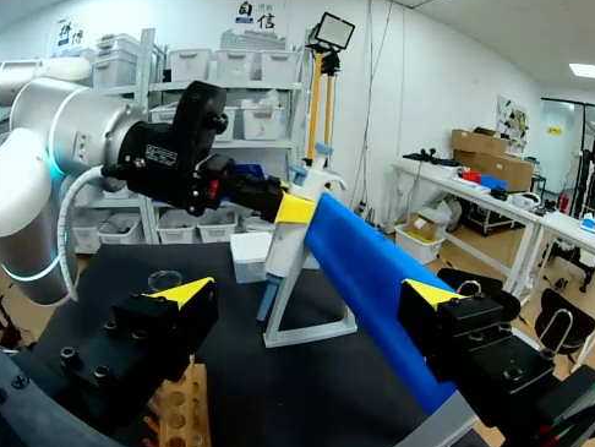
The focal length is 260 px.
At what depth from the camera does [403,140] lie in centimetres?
258.7

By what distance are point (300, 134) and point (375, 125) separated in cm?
109.7

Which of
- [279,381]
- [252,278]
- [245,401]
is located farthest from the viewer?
[252,278]

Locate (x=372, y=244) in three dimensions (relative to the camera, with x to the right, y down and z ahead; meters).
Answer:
(0.061, 0.018, 0.204)

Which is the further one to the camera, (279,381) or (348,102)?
(348,102)

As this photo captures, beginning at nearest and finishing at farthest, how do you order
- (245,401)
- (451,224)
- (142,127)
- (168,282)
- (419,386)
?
(419,386), (142,127), (245,401), (168,282), (451,224)

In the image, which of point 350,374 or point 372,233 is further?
point 350,374

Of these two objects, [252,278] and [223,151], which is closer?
[252,278]

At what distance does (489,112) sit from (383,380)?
4076 mm

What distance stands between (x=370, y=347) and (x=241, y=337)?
0.733 ft

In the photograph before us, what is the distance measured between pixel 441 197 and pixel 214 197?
130.69 inches

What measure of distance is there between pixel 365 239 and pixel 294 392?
26.7 centimetres

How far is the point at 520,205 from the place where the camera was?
1.161 m

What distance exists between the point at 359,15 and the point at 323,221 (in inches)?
107.03

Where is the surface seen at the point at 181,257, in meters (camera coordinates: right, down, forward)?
(-0.315, 0.100, 0.654)

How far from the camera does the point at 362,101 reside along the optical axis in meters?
2.297

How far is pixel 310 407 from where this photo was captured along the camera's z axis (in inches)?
11.65

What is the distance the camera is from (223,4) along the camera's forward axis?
1.628m

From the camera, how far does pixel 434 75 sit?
93.76 inches

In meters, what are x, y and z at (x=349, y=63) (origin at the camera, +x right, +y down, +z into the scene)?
(0.498, -1.546, 2.122)

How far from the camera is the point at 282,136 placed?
212.8cm

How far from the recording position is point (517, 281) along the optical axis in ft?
4.029

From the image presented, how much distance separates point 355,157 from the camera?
98.44 inches
